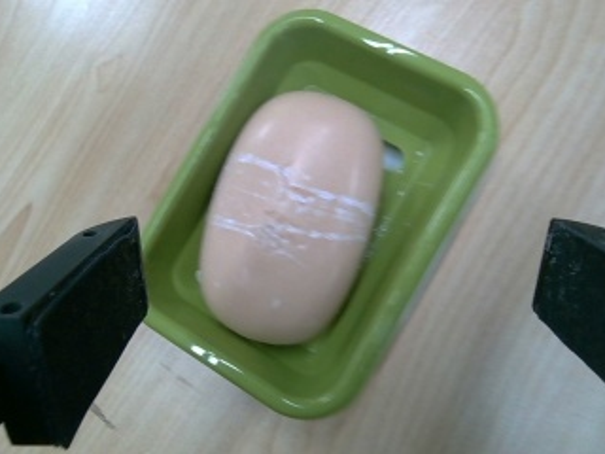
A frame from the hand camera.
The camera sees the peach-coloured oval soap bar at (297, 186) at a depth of 139 mm.
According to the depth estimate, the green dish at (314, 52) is 163 mm from the camera.
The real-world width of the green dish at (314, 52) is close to 92 mm.
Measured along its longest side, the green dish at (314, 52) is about 130 mm.
